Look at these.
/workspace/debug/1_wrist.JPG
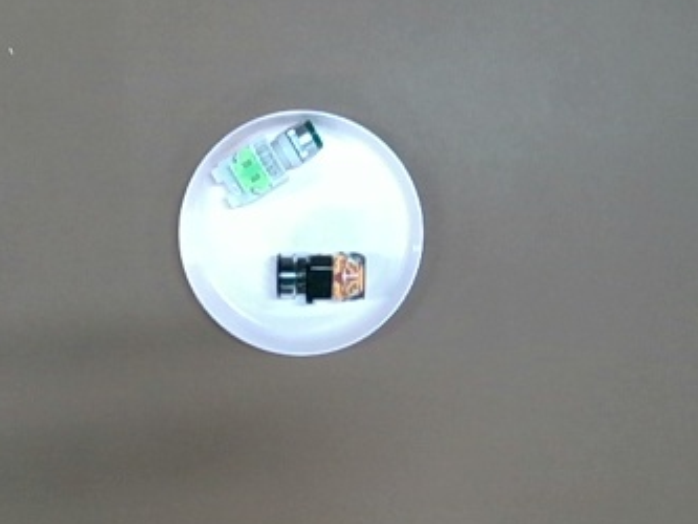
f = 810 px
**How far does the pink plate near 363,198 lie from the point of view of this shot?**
63.0cm

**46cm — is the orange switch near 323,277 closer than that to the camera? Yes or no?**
No

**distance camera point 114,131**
61.9cm

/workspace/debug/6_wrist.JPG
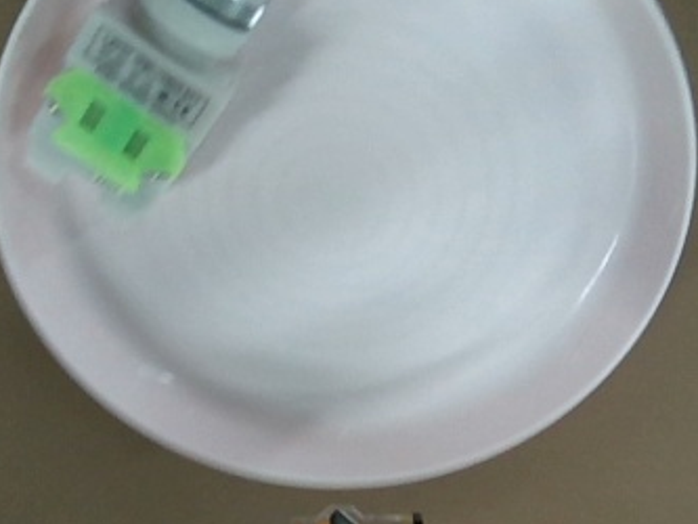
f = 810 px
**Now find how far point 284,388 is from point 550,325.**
8.6cm

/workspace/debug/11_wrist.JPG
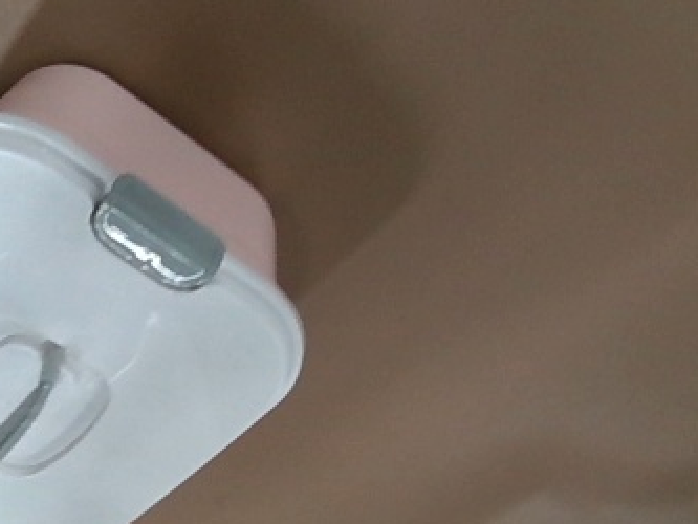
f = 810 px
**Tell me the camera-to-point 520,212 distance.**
56.9cm

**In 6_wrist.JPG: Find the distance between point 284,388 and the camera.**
26.2cm

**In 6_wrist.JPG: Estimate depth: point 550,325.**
24.6cm

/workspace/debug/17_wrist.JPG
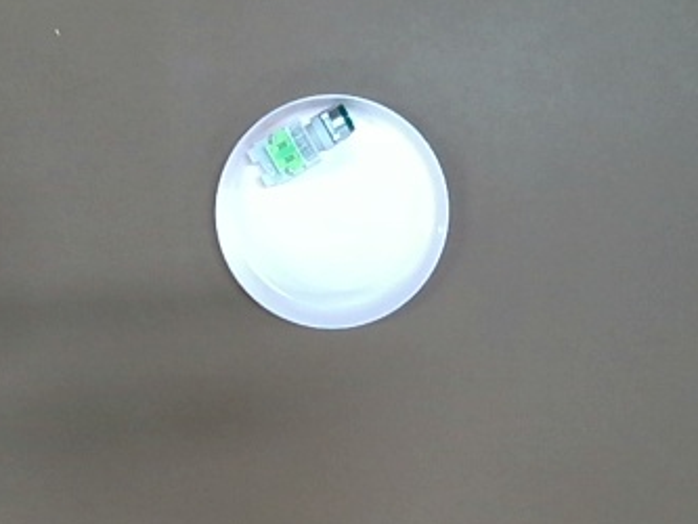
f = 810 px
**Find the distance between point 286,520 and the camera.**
69.5cm

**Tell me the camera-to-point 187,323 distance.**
67.2cm

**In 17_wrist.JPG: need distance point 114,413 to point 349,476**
20.9cm

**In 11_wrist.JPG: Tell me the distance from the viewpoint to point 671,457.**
71.2cm

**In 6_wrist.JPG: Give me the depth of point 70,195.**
22.6cm

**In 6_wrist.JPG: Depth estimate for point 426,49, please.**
21.2cm

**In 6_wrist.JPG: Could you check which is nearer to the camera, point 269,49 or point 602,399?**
Point 269,49

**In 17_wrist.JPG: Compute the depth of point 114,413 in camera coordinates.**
68.0cm

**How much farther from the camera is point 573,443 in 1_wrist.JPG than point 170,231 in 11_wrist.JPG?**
26.4cm

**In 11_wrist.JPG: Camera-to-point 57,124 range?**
39.8cm

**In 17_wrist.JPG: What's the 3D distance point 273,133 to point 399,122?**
10.0cm

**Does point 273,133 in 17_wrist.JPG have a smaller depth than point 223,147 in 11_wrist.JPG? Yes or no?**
No

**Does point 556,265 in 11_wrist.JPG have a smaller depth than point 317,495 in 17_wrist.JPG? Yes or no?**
Yes

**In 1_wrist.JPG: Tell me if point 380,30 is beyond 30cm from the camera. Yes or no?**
Yes

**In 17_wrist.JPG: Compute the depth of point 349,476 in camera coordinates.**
69.1cm

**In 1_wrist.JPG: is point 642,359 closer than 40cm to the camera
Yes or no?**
No

